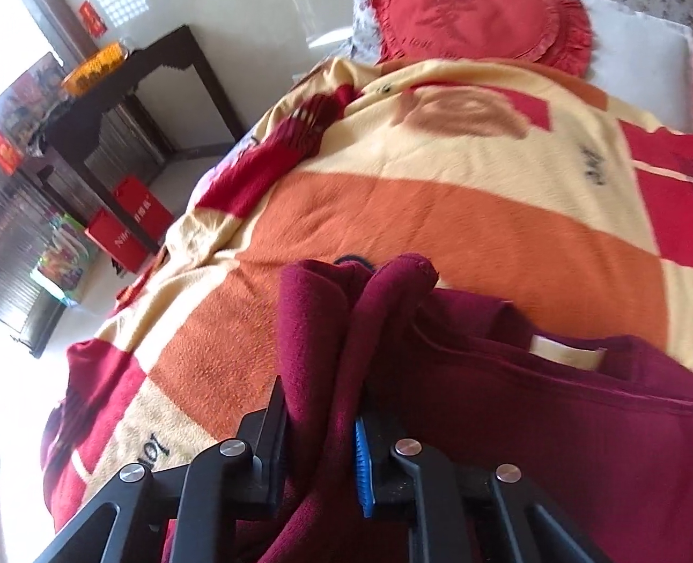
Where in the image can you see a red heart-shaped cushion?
(477, 10)

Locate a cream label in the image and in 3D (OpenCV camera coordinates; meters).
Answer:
(569, 353), at (0.117, 0.035, 0.141)

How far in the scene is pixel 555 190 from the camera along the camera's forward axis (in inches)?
7.73

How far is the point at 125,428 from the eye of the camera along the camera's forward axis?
0.722 ft

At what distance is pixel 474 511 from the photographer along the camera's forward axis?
0.06 meters

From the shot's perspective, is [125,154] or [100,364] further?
[125,154]

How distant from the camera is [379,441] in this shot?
79 mm

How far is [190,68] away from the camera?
1.27 metres

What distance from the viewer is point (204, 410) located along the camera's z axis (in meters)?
0.22

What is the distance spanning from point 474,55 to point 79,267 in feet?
6.54

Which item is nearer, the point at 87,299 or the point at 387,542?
the point at 387,542

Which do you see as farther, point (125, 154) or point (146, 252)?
point (125, 154)

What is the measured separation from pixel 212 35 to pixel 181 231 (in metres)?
1.39

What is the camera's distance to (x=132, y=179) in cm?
119.2

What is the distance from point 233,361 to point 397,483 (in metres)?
0.19

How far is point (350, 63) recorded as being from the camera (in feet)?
1.21

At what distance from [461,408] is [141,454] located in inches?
9.84

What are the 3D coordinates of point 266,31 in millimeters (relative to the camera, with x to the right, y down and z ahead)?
(-303, -1039, 1042)

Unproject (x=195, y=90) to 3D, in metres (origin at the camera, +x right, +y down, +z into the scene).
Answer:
(-0.775, -1.031, 1.407)

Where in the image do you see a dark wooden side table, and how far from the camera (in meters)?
(128, 85), 0.942 meters
